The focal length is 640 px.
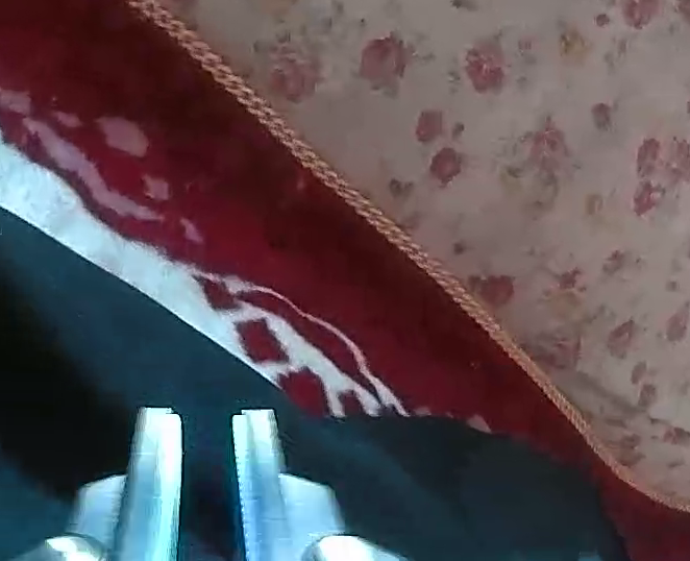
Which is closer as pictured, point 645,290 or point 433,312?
point 433,312

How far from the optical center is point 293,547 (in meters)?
0.082

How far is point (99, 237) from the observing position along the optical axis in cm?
23.1

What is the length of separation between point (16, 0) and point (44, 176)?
10.3 cm

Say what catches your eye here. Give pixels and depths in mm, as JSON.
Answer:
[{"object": "floral quilt", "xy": [577, 68], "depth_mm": 345}]

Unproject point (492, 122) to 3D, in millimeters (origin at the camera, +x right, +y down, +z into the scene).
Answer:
(85, -86, 346)

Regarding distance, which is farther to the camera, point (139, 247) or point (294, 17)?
point (294, 17)

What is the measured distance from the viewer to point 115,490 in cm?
8.9

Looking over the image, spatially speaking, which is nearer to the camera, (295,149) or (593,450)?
(295,149)

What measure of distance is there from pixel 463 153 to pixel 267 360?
0.165 m

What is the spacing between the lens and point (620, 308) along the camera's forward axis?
0.421m

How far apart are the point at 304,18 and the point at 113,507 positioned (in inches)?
10.68

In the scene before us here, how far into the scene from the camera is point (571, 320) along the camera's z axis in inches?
16.28

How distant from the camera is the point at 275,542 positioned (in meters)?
0.082

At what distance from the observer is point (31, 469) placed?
0.491ft

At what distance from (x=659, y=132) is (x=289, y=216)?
0.250 metres

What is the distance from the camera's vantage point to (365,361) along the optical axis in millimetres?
326

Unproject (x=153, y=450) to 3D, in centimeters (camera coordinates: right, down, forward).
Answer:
(-2.9, 2.7, 9.5)
